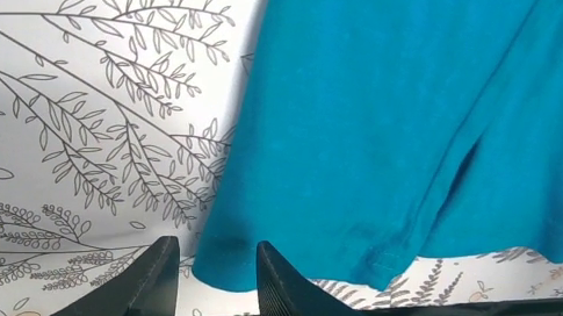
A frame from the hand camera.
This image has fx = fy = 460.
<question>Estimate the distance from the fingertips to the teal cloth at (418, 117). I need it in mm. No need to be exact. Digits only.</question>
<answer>91</answer>
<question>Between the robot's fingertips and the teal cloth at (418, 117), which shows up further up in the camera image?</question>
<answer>the teal cloth at (418, 117)</answer>
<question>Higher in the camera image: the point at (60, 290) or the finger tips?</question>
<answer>the finger tips</answer>
